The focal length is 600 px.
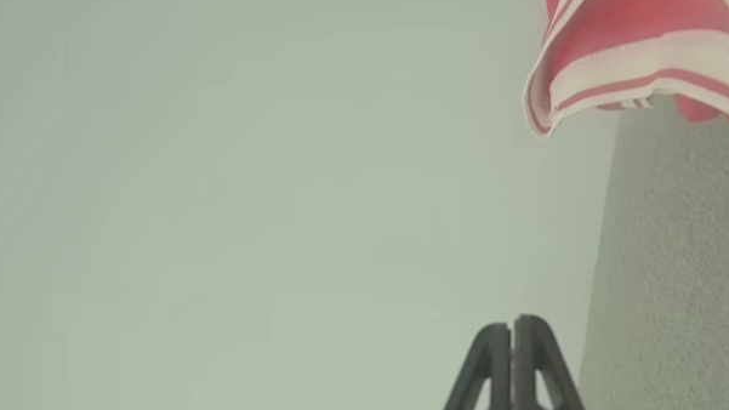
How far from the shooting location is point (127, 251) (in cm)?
65.1

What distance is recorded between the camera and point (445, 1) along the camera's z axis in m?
0.58

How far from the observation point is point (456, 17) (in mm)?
578

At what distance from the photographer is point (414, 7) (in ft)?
1.91

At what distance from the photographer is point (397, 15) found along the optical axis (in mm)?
582

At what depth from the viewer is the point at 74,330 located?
2.212 ft
